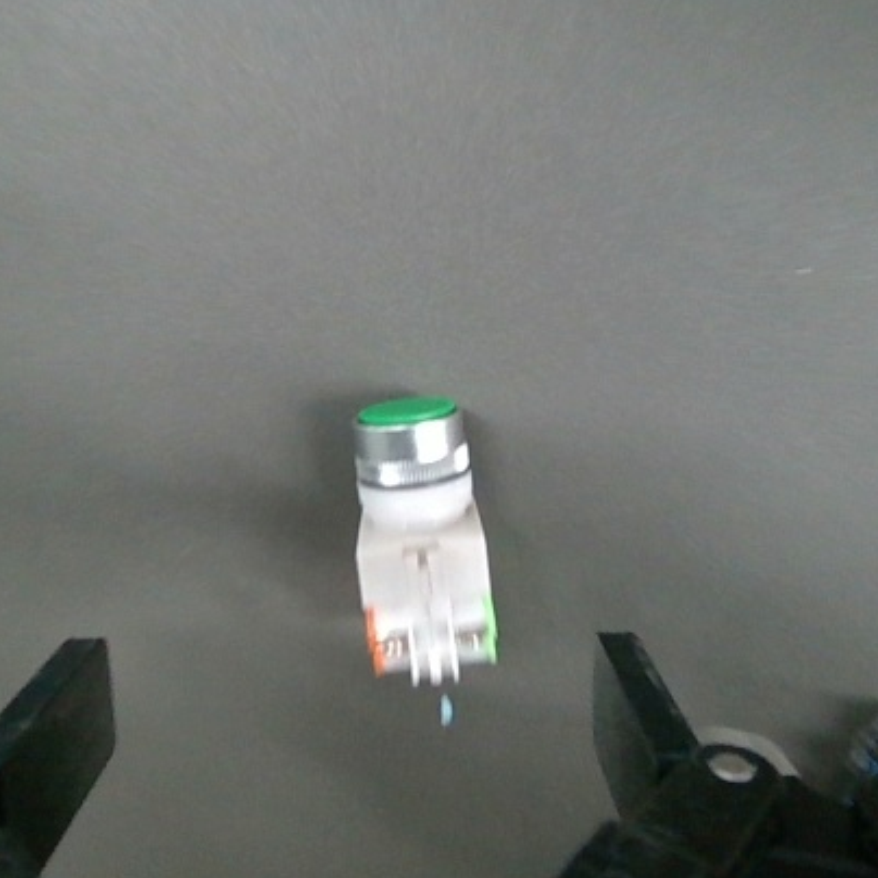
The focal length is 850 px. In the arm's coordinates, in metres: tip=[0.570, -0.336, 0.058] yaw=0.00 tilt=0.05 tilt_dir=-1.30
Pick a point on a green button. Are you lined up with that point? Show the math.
Green button: at (414, 544)
Spot straight below the gripper: (362, 623)
Gap right in the image: about 0.012 m
Gap up in the image: about 0.019 m
Image right, in the arm's axes = (cos(yaw), sin(yaw)) = (cos(0.00), sin(0.00)) = (1.000, 0.000)
Image up, in the arm's axes = (-sin(yaw), cos(yaw)) = (0.000, 1.000)
Move = gap right * image right + gap up * image up = 0.012 * (1.000, 0.000) + 0.019 * (0.000, 1.000) = (0.012, 0.019) m
New position = tip + move = (0.570, -0.336) + (0.012, 0.019) = (0.582, -0.317) m
Length of the move = sqrt(0.012^2 + 0.019^2) = 0.022 m
Lined up (within 0.02 m)? 0.022 >= 0.02, so no
